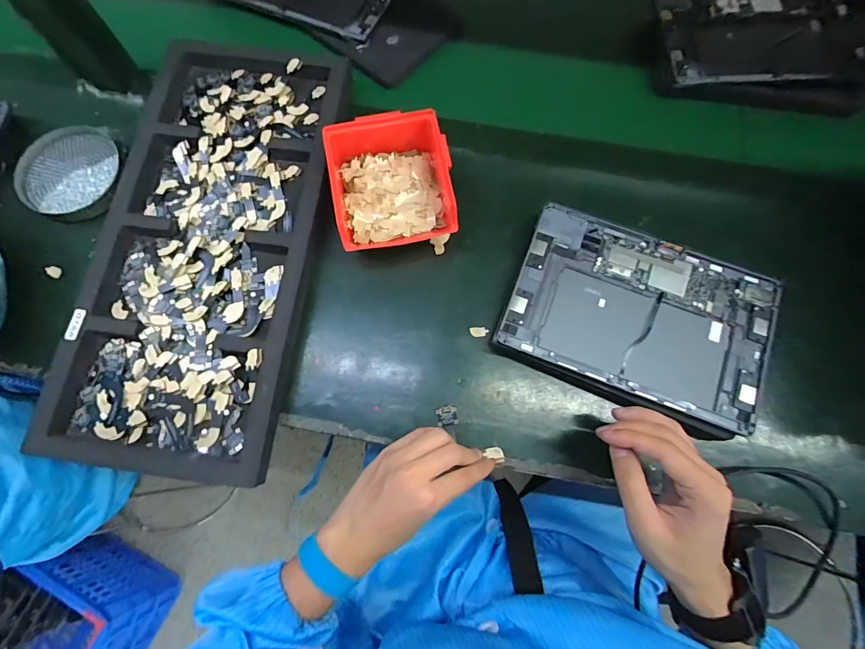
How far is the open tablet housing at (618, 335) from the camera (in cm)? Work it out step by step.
Endpoints: (513, 286), (765, 374)
Actual size ~ 27.4 cm
Size in the image = sqrt((765 - 513)**2 + (374 - 286)**2) = 267 px
Focal length ~ 400 px
Distance from the camera = focal length * actual size / size in the image = 400 * 27.4 / 267 = 41.0 cm
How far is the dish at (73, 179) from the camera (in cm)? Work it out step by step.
Endpoints: (13, 173), (118, 173)
Actual size ~ 12.3 cm
Size in the image = 118 - 13 = 105 px
Distance from the camera = focal length * actual size / size in the image = 400 * 12.3 / 105 = 46.9 cm
